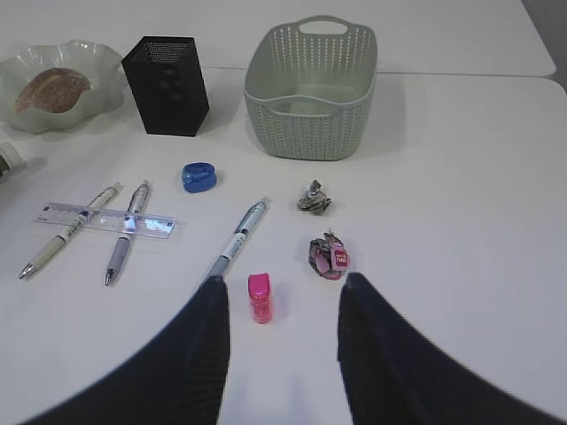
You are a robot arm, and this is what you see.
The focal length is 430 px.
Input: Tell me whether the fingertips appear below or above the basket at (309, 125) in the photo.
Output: Below.
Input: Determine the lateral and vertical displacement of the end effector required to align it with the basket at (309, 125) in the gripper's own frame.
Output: Right: 4.0 centimeters; down: 5.9 centimeters.
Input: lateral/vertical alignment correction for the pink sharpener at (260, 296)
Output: Left: 1.4 centimeters; down: 15.7 centimeters.
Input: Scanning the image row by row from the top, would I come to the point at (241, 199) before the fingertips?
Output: Yes.
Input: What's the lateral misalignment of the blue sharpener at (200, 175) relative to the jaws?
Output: Left: 8.7 centimeters.
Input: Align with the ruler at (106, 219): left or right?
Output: Left.
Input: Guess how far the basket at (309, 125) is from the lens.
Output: 49.6 centimeters.
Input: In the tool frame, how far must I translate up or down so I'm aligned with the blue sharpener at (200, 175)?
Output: Down: 11.6 centimeters.
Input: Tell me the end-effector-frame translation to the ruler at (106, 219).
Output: Left: 18.8 centimeters; down: 15.1 centimeters; forward: 33.6 centimeters.
